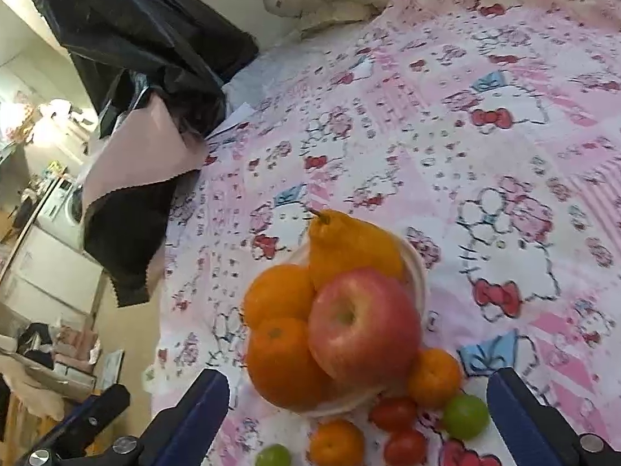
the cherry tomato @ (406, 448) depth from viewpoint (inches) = 9.0
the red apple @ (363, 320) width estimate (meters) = 0.077
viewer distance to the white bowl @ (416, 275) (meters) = 0.306
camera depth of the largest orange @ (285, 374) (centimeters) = 25.3
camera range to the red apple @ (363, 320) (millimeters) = 218
